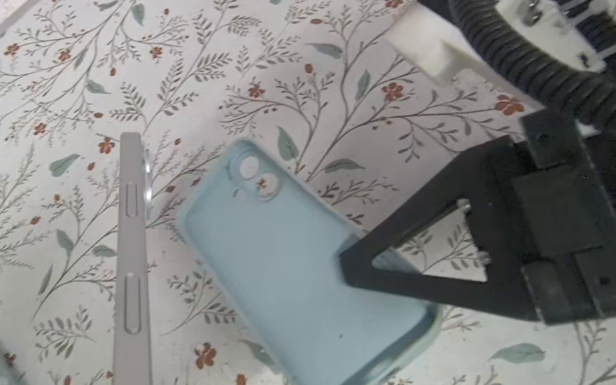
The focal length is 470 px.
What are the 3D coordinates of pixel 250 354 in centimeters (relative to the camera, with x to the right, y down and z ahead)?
(-4.0, 10.5, 33.1)

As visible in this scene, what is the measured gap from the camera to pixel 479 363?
33.6 centimetres

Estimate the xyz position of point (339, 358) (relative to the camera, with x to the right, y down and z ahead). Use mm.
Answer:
(12, 75, 248)

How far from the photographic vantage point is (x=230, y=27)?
46.3cm

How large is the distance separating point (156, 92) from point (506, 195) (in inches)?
12.24

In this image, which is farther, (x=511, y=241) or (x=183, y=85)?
(x=183, y=85)

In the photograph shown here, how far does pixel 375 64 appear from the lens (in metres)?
0.438

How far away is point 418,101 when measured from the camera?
0.420 m

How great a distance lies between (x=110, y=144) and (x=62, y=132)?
0.057m

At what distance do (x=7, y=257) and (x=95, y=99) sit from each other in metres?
0.170

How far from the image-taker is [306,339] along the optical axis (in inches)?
9.89

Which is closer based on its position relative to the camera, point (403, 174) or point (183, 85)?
point (403, 174)

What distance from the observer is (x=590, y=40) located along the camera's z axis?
9.40 inches

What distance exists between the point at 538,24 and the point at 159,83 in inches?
11.64

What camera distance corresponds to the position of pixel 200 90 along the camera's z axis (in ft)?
1.414

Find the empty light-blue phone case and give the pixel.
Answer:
[290,276]

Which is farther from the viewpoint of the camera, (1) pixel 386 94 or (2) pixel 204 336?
(1) pixel 386 94

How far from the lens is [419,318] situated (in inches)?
10.37
